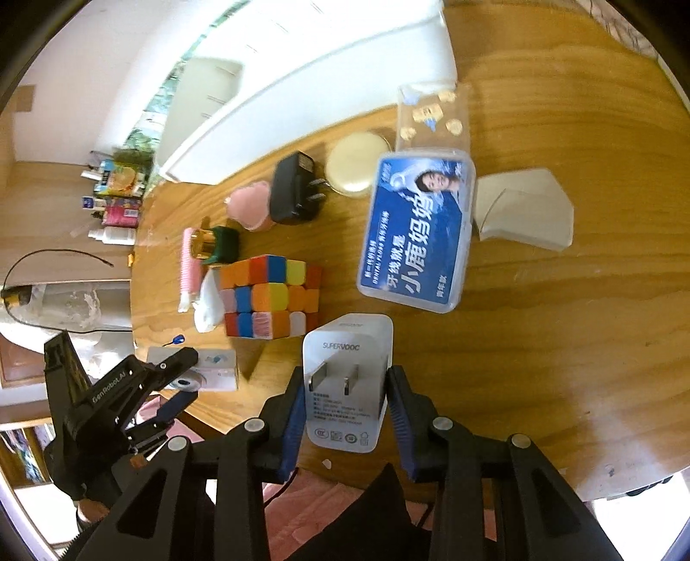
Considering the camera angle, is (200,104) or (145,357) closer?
(200,104)

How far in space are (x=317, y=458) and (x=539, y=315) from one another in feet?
0.717

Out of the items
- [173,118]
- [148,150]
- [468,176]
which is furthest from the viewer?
[148,150]

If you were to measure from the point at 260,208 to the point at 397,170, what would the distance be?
0.133 meters

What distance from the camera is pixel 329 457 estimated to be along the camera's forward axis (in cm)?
21.2

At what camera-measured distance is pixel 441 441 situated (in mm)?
69

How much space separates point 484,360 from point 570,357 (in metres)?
0.060

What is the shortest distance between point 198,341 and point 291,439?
0.299 metres

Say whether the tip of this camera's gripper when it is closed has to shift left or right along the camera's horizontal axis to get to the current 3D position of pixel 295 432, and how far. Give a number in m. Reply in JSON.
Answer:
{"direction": "left", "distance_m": 0.020}

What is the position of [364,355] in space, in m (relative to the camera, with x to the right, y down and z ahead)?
(0.005, 0.018, 0.096)

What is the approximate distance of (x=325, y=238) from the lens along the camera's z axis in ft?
0.668

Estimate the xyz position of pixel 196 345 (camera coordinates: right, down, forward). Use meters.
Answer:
(-0.206, 0.056, 0.315)

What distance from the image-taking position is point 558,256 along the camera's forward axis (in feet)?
0.404

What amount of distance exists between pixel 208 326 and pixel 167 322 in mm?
179

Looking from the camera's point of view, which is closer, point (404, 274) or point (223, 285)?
point (404, 274)

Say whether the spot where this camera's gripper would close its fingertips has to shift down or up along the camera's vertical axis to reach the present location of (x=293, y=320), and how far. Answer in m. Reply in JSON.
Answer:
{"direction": "up", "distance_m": 0.026}

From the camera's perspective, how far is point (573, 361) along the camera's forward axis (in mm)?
119

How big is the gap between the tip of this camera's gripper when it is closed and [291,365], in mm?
113

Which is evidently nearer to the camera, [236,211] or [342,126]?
[342,126]

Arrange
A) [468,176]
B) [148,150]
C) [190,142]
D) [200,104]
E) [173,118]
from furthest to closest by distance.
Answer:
[148,150] > [200,104] > [173,118] > [190,142] > [468,176]

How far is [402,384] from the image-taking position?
0.099 m

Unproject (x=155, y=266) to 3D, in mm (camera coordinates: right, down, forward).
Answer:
(-360, -70, 395)

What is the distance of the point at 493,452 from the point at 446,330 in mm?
106

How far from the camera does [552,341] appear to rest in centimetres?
12.7

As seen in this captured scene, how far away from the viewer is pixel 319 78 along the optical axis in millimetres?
124

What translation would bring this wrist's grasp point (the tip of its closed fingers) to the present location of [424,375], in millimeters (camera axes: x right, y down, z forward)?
(50, 11, 41)

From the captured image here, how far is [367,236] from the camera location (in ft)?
0.490
